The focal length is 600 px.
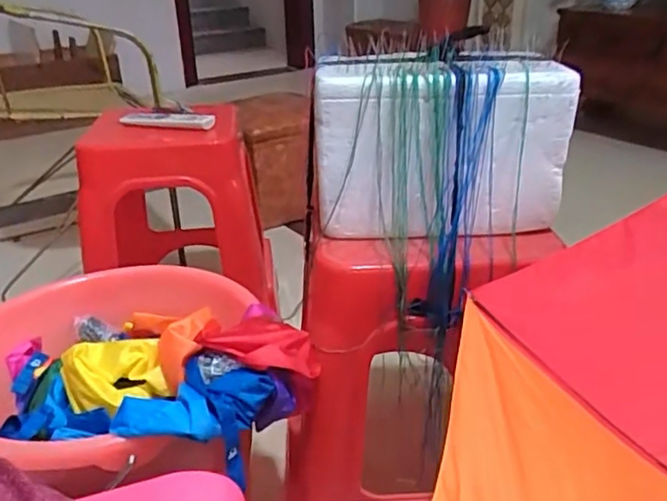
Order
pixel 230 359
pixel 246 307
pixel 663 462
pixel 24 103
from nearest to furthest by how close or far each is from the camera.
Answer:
pixel 663 462 → pixel 230 359 → pixel 246 307 → pixel 24 103

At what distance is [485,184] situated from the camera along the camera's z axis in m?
0.642

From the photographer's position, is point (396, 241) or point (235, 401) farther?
point (396, 241)

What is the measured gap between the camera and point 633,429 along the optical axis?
0.454 m

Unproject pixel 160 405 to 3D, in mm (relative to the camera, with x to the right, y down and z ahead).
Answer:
(-171, 153, 590)

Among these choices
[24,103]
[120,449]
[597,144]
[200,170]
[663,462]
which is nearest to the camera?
[663,462]

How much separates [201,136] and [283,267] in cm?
59.0

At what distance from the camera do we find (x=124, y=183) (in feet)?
3.567

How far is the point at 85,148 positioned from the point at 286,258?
66.1 centimetres

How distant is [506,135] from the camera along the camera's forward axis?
624 millimetres

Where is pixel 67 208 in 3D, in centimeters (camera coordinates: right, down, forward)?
(-85.1, -13.3, 190.9)

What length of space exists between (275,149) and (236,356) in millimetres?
1085

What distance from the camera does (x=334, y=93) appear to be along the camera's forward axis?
2.002 feet

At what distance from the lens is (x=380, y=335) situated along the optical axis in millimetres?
666

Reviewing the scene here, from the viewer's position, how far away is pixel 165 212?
1770 millimetres

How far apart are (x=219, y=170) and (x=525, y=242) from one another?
1.939 feet

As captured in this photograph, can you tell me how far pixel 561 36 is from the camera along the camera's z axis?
90.65 inches

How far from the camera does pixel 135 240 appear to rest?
1437 mm

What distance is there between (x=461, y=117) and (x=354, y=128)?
0.109m

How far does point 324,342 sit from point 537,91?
1.145 feet

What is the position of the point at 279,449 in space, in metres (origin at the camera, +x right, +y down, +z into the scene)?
(-0.094, 0.343, 1.028)

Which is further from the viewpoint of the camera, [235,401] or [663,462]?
[235,401]

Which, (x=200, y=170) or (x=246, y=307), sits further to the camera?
(x=200, y=170)
